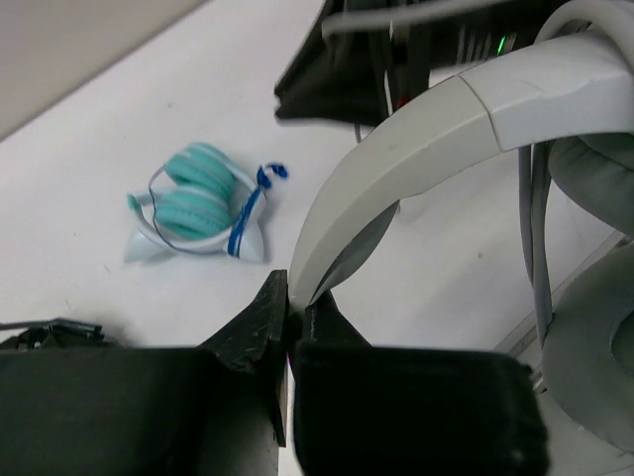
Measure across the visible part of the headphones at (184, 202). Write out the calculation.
Real span ~ 16.6 cm
Endpoints: (128, 202), (264, 202)
Apparent span = 264 - 128 = 136 px
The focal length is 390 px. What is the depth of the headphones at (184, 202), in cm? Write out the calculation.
Distance = focal length * real span / apparent span = 390 * 16.6 / 136 = 47.6 cm
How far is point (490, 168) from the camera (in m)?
0.490
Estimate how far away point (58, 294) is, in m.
0.502
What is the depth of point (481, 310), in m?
0.430
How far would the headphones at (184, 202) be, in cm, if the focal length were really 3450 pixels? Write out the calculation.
Distance = focal length * real span / apparent span = 3450 * 16.6 / 136 = 421.1 cm
